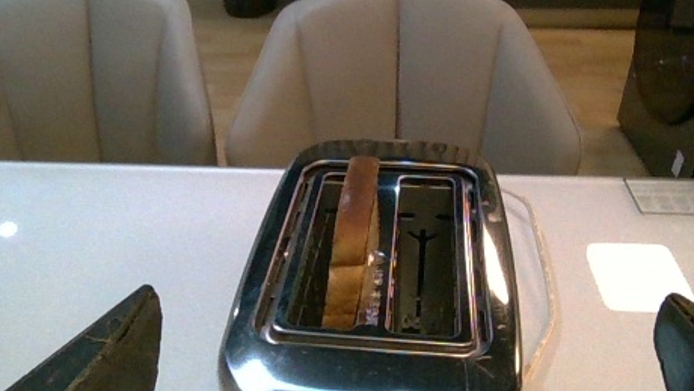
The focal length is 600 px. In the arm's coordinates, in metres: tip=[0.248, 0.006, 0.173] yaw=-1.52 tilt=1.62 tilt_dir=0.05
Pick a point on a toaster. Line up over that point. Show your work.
Toaster: at (380, 366)
Spot straight below the gripper: below the picture
Gap right in the picture ≈ 0.000 m
Gap up in the picture ≈ 0.137 m
Picture right, in the arm's axes = (cos(yaw), sin(yaw)) = (cos(-1.52), sin(-1.52)) = (0.051, -0.999)
Picture up, in the arm's axes = (-sin(yaw), cos(yaw)) = (0.999, 0.051)
Move = gap right × picture right + gap up × picture up = 0.000 × (0.051, -0.999) + 0.137 × (0.999, 0.051) = (0.137, 0.007) m
Target = tip + move = (0.248, 0.006) + (0.137, 0.007) = (0.385, 0.013) m
Length of the move = √(0.137² + 0.007²) = 0.137 m
Lined up before the move (within 0.02 m)? 0.137 ≥ 0.02, so no
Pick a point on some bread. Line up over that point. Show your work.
Bread: at (355, 237)
Spot straight below the gripper: below the picture
Gap right in the picture ≈ -0.012 m
Gap up in the picture ≈ 0.200 m
Picture right, in the arm's axes = (cos(yaw), sin(yaw)) = (cos(-1.52), sin(-1.52)) = (0.051, -0.999)
Picture up, in the arm's axes = (-sin(yaw), cos(yaw)) = (0.999, 0.051)
Move = gap right × picture right + gap up × picture up = -0.012 × (0.051, -0.999) + 0.200 × (0.999, 0.051) = (0.199, 0.022) m
Target = tip + move = (0.248, 0.006) + (0.199, 0.022) = (0.447, 0.028) m
Length of the move = √(0.199² + 0.022²) = 0.200 m
Lined up before the move (within 0.02 m)? 0.200 ≥ 0.02, so no
